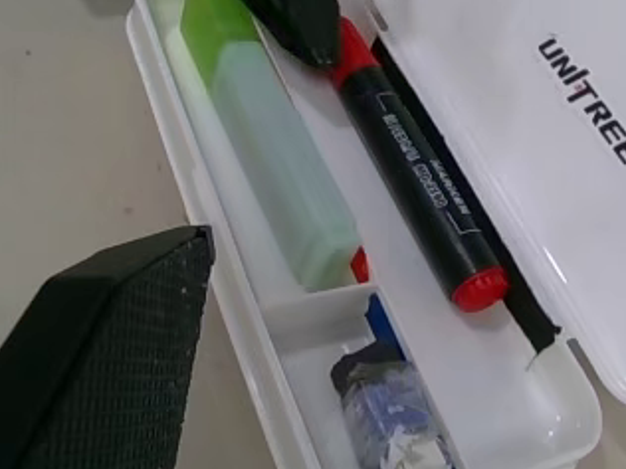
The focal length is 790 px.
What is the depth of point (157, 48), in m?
0.239
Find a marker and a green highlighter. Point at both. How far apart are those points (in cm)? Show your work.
Marker: at (420, 181), depth: about 24.0 cm
Green highlighter: at (294, 185), depth: about 22.0 cm
Difference in the image plane: about 3.6 cm
Depth difference = 24.0 - 22.0 = 2.0 cm
Distance = sqrt(difference in the image plane^2 + depth difference^2) = sqrt(3.6^2 + 2.0^2) = 4.1 cm
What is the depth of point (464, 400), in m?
0.218
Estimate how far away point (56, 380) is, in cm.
6.4
